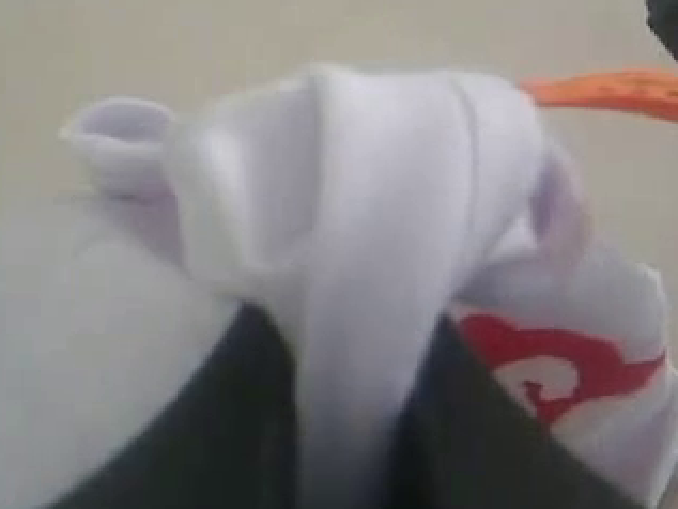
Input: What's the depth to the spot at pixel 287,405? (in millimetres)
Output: I'd estimate 89 mm.
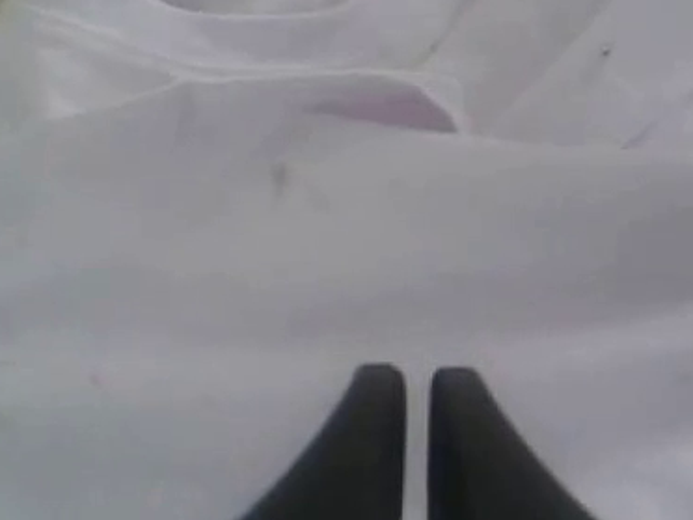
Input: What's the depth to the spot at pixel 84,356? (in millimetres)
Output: I'd estimate 231 mm.
